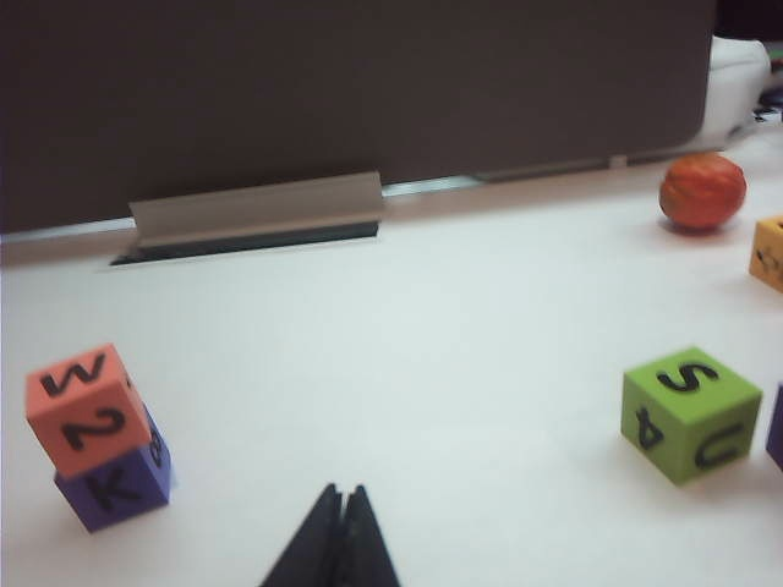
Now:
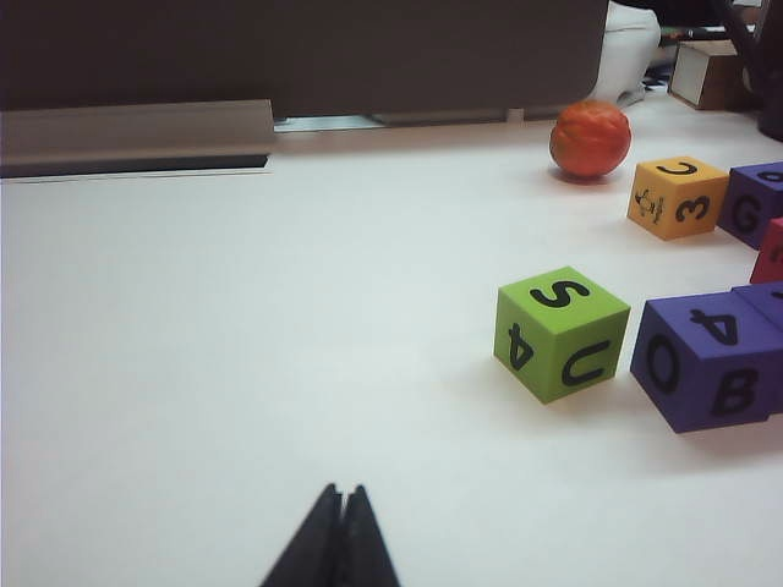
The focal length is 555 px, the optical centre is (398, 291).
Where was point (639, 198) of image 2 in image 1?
[761, 255]
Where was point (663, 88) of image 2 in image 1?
[777, 116]
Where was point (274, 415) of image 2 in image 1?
[415, 493]
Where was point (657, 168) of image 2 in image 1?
[778, 225]
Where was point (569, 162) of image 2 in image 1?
[681, 217]
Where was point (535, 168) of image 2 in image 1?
[644, 219]
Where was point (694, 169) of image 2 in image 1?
out of view
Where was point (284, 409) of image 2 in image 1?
[423, 487]
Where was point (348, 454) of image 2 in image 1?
[487, 536]
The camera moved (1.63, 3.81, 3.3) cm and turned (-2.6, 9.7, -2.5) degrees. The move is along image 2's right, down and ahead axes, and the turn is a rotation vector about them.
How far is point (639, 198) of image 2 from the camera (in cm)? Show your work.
In image 1: (761, 255)
Lens distortion: small
Without the rotation = (761, 255) rotated by (2.6, -9.7, 2.5) degrees = (642, 246)
Disparity in y = 246 − 198 = 48 px
Pixels from centre = 246 − 291 = -45 px
Depth = (focal length × move down − pixels from centre × move ahead) / disparity = (555 × 3.81 − (-45) × 3.3) / 48 = (2114.55 − (-148.5)) / 48 = 2263.05 / 48 = 47.1 cm
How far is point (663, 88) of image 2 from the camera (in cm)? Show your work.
In image 1: (777, 116)
Lens distortion: small
Without the rotation = (777, 116) rotated by (2.6, -9.7, 2.5) degrees = (663, 119)
Disparity in y = 119 − 88 = 31 px
Pixels from centre = 119 − 291 = -172 px
Depth = (focal length × move down − pixels from centre × move ahead) / disparity = (555 × 3.81 − (-172) × 3.3) / 31 = (2114.55 − (-567.6)) / 31 = 2682.15 / 31 = 86.5 cm
